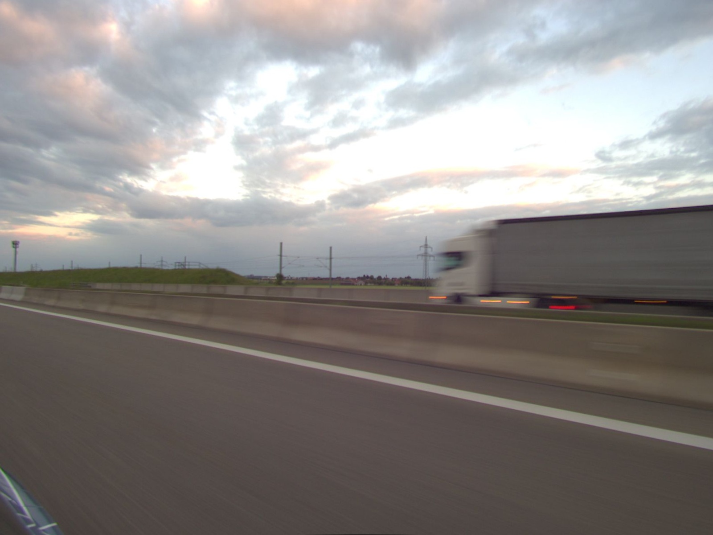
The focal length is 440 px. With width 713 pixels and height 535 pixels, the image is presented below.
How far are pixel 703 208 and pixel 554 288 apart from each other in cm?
529

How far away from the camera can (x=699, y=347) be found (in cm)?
483

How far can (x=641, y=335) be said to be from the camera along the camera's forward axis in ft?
17.0

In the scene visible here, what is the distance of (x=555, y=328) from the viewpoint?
5851 mm

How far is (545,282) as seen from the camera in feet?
56.9

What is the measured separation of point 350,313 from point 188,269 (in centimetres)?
6638

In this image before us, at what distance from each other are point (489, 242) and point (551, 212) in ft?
9.43

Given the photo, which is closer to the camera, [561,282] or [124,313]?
[124,313]

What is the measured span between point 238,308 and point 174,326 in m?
2.70

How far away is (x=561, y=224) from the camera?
17.0m

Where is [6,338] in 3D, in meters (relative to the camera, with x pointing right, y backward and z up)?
(-8.18, -10.56, -1.61)

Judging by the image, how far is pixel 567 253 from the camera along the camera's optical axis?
16834 millimetres

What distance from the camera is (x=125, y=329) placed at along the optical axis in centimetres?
1173

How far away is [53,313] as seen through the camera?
58.5 ft

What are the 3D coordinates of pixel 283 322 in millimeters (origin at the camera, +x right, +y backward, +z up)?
(-1578, -9720, -1152)

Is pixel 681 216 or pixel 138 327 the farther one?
pixel 681 216

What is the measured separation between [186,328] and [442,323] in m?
7.65

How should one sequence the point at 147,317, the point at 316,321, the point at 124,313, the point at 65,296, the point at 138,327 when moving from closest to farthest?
1. the point at 316,321
2. the point at 138,327
3. the point at 147,317
4. the point at 124,313
5. the point at 65,296

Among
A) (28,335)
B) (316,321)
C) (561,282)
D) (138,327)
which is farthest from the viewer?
(561,282)

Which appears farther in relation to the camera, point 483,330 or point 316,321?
point 316,321

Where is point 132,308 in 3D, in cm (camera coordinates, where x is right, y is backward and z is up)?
(-762, -1531, -137)

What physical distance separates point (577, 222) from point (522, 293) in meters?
3.39

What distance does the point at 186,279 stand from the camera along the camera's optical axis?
61.3 m
